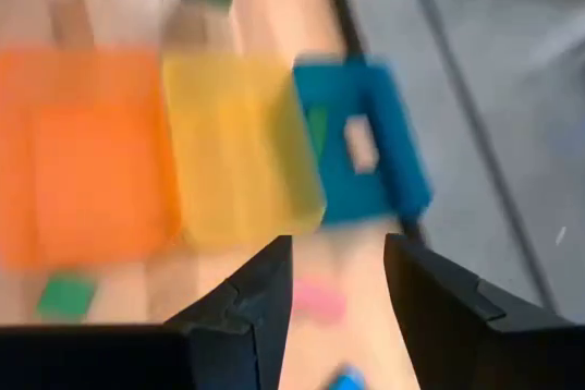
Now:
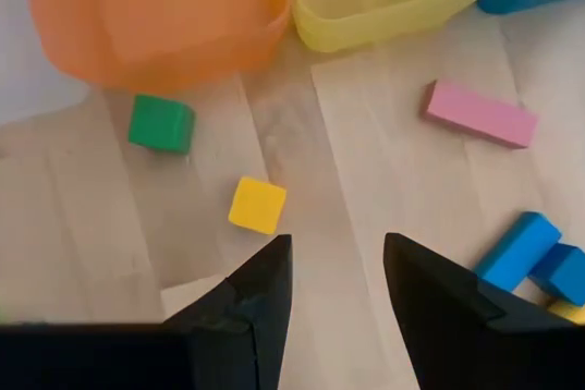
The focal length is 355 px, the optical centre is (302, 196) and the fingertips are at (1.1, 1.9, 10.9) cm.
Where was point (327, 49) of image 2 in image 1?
[209, 240]
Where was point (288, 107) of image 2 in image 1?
[175, 279]
